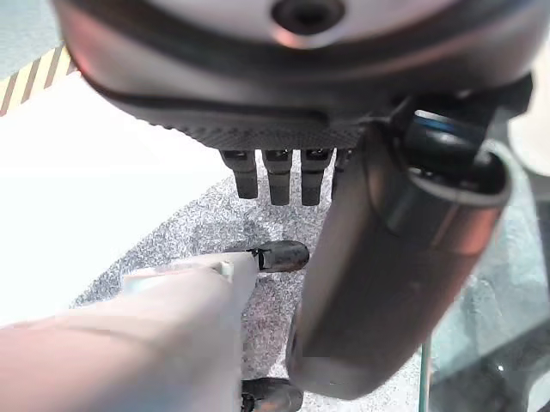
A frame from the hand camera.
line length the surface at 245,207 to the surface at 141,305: 38.5 centimeters
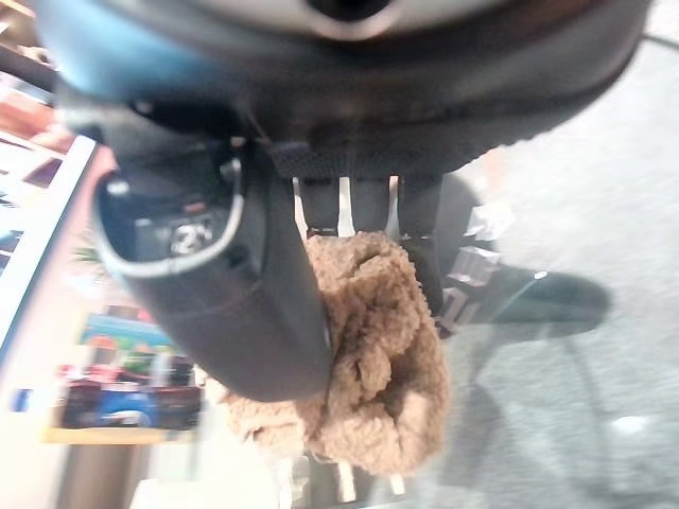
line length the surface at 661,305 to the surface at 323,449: 14.0 centimeters
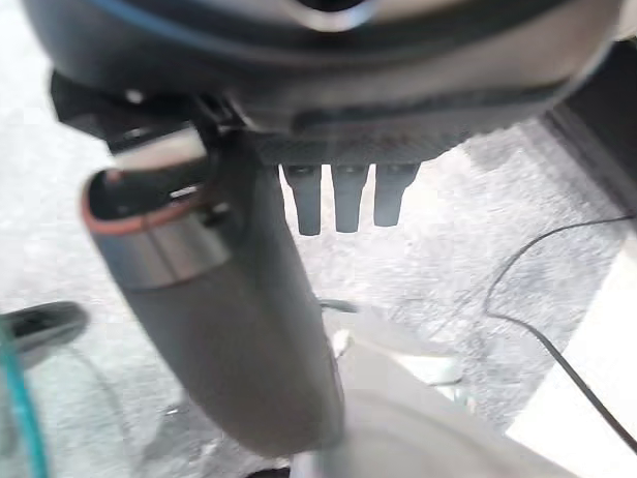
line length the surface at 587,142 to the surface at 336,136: 66.3 centimeters
